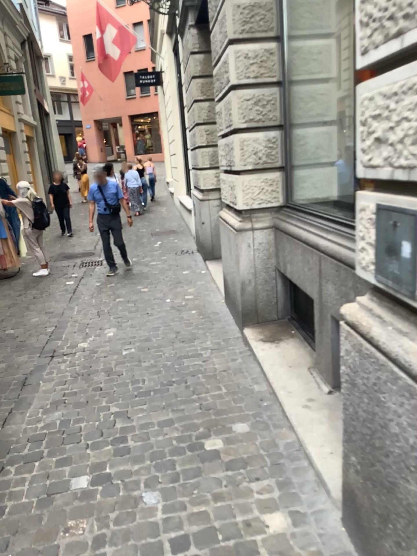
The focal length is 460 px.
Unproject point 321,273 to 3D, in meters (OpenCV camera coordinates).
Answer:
(0.70, 0.01, 2.78)

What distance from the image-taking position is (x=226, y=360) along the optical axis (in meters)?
3.44

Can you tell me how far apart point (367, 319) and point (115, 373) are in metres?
2.40

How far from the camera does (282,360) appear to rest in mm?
3244

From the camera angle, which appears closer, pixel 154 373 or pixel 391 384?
pixel 391 384

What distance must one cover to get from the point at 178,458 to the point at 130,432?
0.40 m

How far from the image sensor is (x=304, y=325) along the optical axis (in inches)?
141

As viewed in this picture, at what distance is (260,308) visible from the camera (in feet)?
12.8

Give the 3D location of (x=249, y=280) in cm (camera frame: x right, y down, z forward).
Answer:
(35, 7, 381)

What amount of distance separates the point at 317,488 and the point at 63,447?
137 cm

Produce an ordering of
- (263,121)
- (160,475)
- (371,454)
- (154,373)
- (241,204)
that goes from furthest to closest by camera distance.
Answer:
(241,204)
(263,121)
(154,373)
(160,475)
(371,454)

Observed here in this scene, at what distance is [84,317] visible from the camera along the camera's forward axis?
4836 mm

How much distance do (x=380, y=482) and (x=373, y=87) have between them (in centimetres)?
116

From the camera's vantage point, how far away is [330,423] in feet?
7.88

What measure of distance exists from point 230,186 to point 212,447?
2.20 meters

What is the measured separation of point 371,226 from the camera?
1.36 metres

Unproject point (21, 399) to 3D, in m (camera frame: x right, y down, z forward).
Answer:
(-1.28, 0.88, 3.13)

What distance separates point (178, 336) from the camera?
4.05 m

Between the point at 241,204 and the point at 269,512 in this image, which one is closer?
the point at 269,512

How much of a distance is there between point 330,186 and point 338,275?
157cm

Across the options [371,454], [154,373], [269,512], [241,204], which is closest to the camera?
[371,454]

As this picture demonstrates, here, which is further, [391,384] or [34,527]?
[34,527]

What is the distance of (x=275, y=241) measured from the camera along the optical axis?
12.3ft
